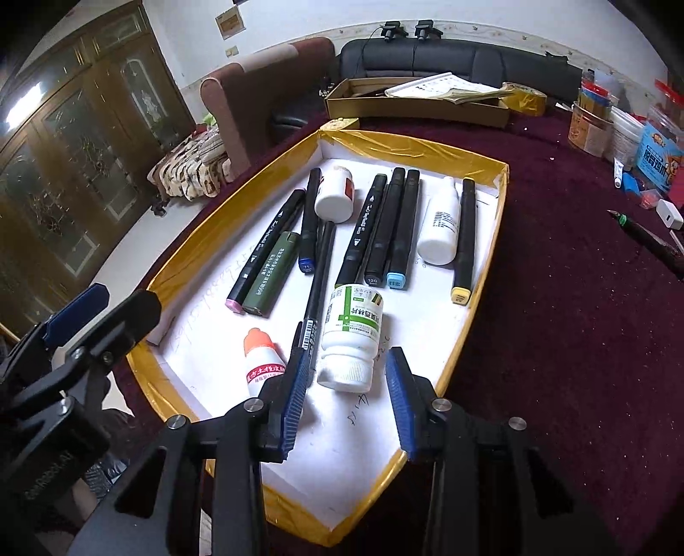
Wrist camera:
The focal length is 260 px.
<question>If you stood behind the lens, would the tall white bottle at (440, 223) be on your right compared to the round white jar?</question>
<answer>yes</answer>
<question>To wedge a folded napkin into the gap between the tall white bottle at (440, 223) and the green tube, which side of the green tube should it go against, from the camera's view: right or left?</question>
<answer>right</answer>
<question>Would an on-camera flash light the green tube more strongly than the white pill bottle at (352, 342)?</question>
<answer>no</answer>
